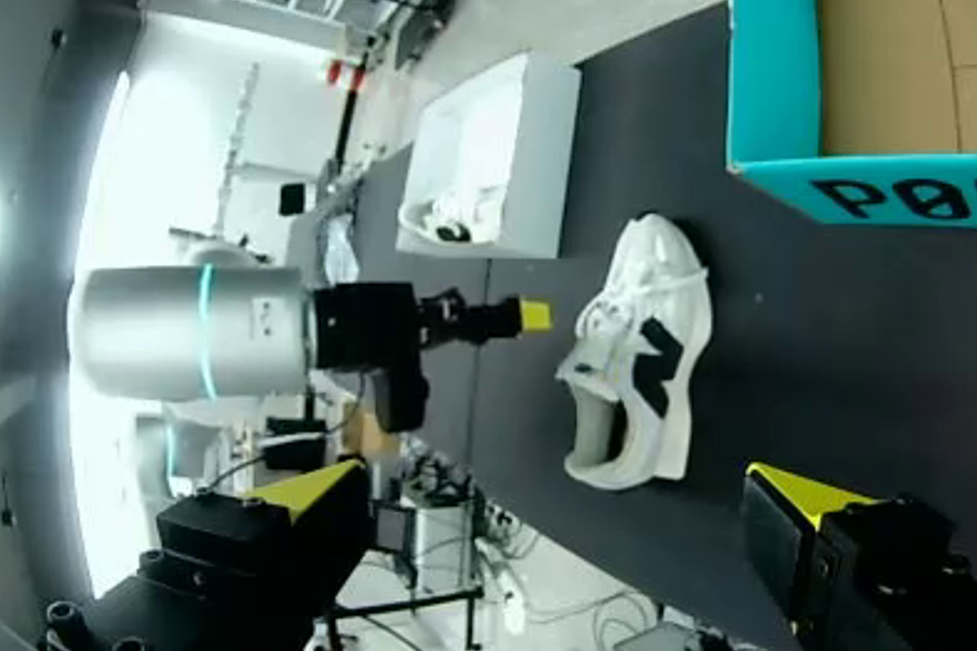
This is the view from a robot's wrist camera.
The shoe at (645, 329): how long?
approx. 27.6 cm
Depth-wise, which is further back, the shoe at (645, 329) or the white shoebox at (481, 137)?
the white shoebox
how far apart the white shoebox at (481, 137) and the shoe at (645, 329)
approx. 58.6 cm
